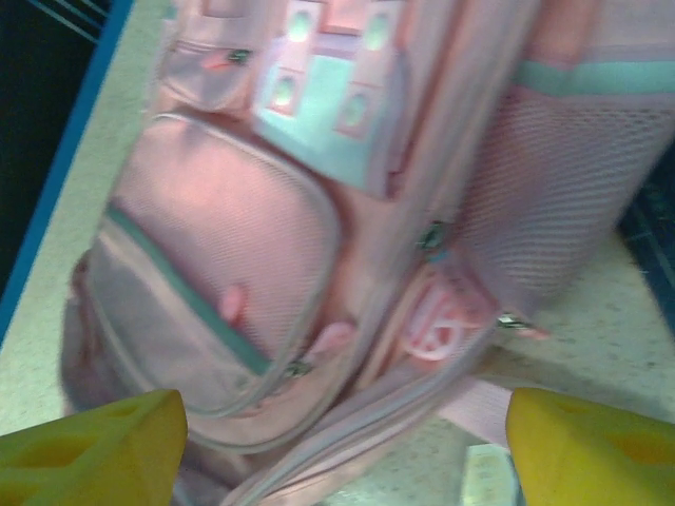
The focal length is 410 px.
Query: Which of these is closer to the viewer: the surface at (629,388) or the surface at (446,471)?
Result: surface at (629,388)
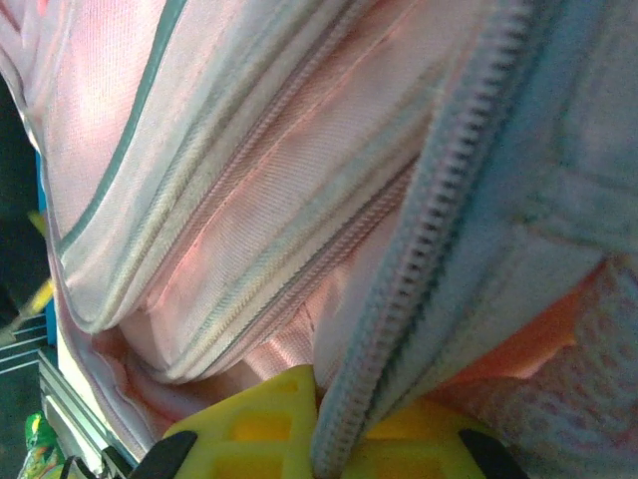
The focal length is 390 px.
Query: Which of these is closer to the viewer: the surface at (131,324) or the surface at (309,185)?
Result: surface at (309,185)
